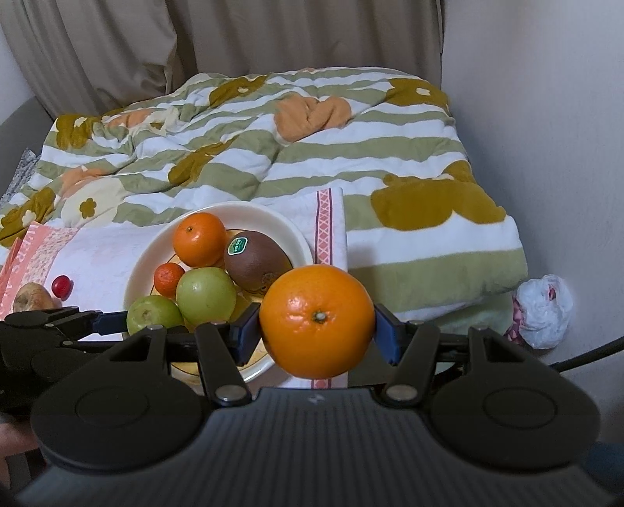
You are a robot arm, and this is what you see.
Camera distance of point column 254, row 242? Give it in inches.
10.0

How far into the scene is point column 438, row 226, counting from the camera? Give it in inches.
15.8

Using depth, how far is point column 324, row 80 from point column 137, row 292? Give it in inches.
38.1

quick q: point column 214, row 131 under 80in from the cam? Answer yes or no.
yes

Please tell me whether point column 324, row 80 or point column 142, row 286 is farther from the camera.
point column 324, row 80

quick check: point column 137, row 292 or point column 291, row 39 closer to cam?
point column 137, row 292

